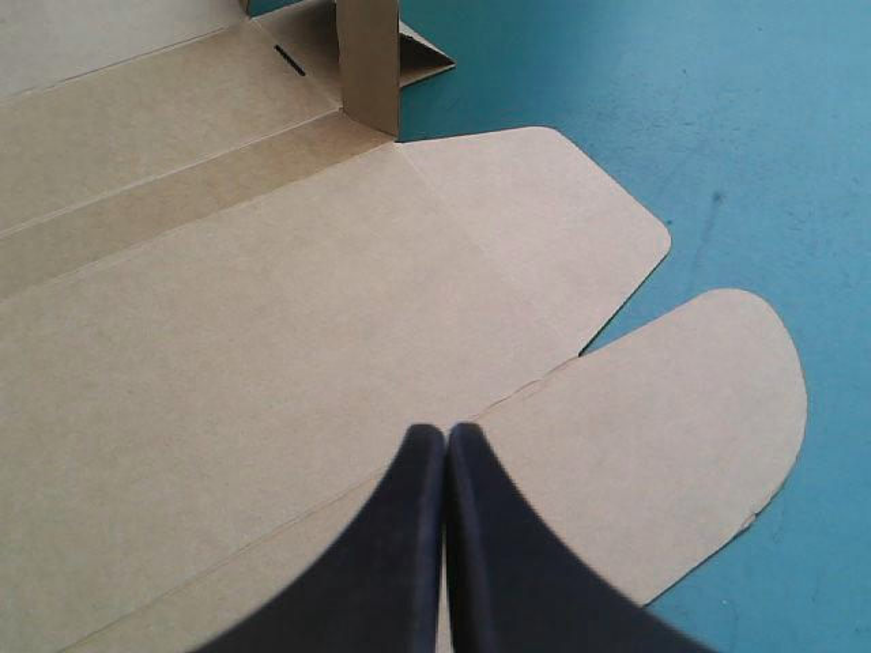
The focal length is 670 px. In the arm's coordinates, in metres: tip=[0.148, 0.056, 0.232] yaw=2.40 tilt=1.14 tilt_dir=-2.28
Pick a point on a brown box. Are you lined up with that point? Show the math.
Brown box: pixel (257, 353)
Spot straight below the gripper: below the picture
Offset right in the picture: about -0.099 m
Offset up in the picture: about 0.153 m
Picture right, in the arm's axes = (cos(yaw), sin(yaw)) = (cos(2.40), sin(2.40)) = (-0.737, 0.675)
Picture up, in the arm's axes = (-sin(yaw), cos(yaw)) = (-0.675, -0.737)
Move = offset right * picture right + offset up * picture up = -0.099 * (-0.737, 0.675) + 0.153 * (-0.675, -0.737) = (-0.030, -0.180) m
Target = tip + move = (0.148, 0.056) + (-0.030, -0.180) = (0.118, -0.124) m
Distance to move = sqrt((-0.030)^2 + (-0.180)^2) = 0.182 m
Lined up (within 0.02 m)? 0.182 >= 0.02, so no
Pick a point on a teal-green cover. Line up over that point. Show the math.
Teal-green cover: pixel (734, 123)
Spot straight below the gripper: below the picture
Offset right in the picture: about 0.187 m
Offset up in the picture: about 0.337 m
Picture right, in the arm's axes = (cos(yaw), sin(yaw)) = (cos(2.40), sin(2.40)) = (-0.737, 0.675)
Picture up, in the arm's axes = (-sin(yaw), cos(yaw)) = (-0.675, -0.737)
Move = offset right * picture right + offset up * picture up = 0.187 * (-0.737, 0.675) + 0.337 * (-0.675, -0.737) = (-0.365, -0.122) m
Target = tip + move = (0.148, 0.056) + (-0.365, -0.122) = (-0.217, -0.066) m
Distance to move = sqrt((-0.365)^2 + (-0.122)^2) = 0.385 m
Lined up to begin with (within 0.02 m)? 0.385 >= 0.02, so no
